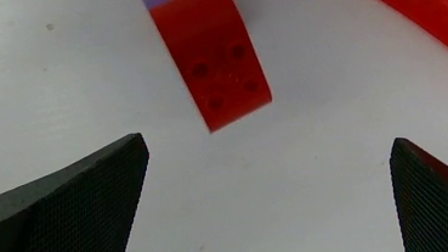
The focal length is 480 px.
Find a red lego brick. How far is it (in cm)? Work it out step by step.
Position in the image: (202, 27)
Edge pixels: (180, 70), (248, 36)
Span in pixels = √((248 − 180)² + (70 − 36)²) = 76 px
True span ≈ 3.1 cm
Distance from the camera = focal length × true span ÷ span in pixels = 480 × 3.1 ÷ 76 = 19.6 cm
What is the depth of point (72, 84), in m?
0.248
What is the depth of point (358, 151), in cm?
34.7
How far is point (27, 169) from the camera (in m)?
0.257
